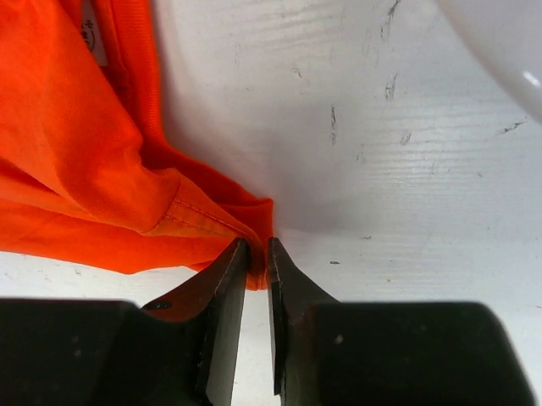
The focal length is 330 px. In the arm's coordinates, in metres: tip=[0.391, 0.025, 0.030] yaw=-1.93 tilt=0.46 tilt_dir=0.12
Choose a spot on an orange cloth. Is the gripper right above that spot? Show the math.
Orange cloth: pixel (98, 194)
Where the gripper would land: (258, 242)
Offset right in the picture ≈ -0.065 m
Offset up in the picture ≈ 0.025 m
Picture right, in the arm's axes = (cos(yaw), sin(yaw)) = (cos(-1.93), sin(-1.93)) = (-0.352, -0.936)
Picture up, in the arm's axes = (-sin(yaw), cos(yaw)) = (0.936, -0.352)
Move = offset right · picture right + offset up · picture up = -0.065 · (-0.352, -0.936) + 0.025 · (0.936, -0.352) = (0.046, 0.052) m
Goal = tip + move = (0.391, 0.025) + (0.046, 0.052) = (0.437, 0.077) m
Length of the move = √(0.046² + 0.052²) = 0.069 m
Lined up (within 0.02 m)? 0.069 ≥ 0.02, so no
